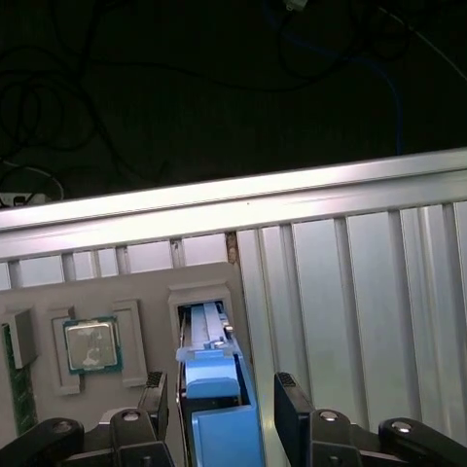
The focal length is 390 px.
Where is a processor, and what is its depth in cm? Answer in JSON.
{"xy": [92, 345], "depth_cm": 26.1}
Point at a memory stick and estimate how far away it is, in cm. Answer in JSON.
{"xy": [17, 389], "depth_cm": 25.4}
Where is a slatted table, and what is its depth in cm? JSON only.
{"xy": [375, 282], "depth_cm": 28.1}
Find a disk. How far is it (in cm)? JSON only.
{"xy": [222, 427], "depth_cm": 12.1}
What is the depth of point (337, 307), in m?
0.281
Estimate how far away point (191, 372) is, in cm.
12.1
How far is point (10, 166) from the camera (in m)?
1.109
